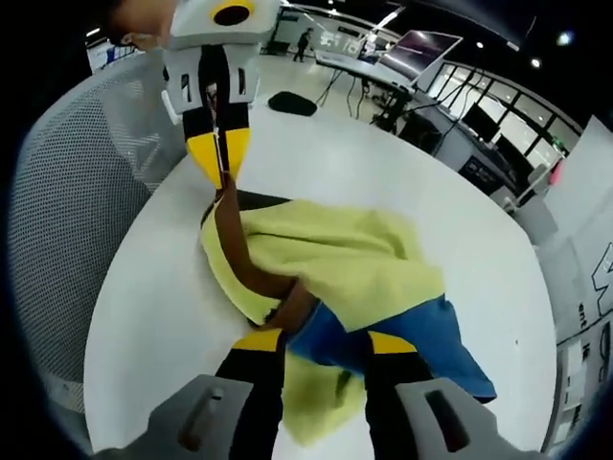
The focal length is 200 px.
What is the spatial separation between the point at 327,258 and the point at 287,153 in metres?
0.178

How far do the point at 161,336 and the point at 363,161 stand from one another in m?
0.346

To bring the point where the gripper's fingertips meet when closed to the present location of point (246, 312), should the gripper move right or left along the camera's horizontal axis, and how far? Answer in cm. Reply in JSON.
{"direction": "left", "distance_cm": 6.1}

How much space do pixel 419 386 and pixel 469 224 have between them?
39.9 centimetres

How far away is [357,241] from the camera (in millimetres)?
177

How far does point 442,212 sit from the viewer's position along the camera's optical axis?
0.309 meters

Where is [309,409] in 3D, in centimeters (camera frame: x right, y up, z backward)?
(-0.5, -12.0, -10.6)

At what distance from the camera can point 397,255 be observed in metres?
0.179

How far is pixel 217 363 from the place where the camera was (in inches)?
4.42

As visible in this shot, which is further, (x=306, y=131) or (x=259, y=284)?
(x=306, y=131)

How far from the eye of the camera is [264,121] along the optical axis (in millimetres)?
303

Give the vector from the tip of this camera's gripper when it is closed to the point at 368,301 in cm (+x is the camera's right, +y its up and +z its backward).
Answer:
(2.2, 1.5, 0.0)

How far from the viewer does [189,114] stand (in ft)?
0.345

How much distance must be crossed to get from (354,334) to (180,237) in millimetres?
165

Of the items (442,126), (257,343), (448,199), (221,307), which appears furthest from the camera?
(442,126)

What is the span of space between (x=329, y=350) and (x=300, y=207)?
0.409 feet

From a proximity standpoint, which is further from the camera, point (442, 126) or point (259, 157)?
point (442, 126)

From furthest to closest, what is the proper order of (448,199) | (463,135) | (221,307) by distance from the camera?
1. (463,135)
2. (448,199)
3. (221,307)

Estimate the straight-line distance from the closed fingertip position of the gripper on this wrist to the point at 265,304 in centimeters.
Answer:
4.9

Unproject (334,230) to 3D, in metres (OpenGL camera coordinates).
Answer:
(0.015, 0.008, -0.180)

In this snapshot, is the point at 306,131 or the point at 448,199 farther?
the point at 448,199

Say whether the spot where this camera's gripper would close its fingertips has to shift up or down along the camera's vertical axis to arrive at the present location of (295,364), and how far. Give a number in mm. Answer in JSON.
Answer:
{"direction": "down", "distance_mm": 34}

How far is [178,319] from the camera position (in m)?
0.118

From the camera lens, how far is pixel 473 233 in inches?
12.46

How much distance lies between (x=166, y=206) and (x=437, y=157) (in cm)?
244.6

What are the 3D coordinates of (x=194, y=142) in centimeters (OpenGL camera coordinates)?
(-9.0, 7.1, -11.6)

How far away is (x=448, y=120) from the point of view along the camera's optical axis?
1686 millimetres
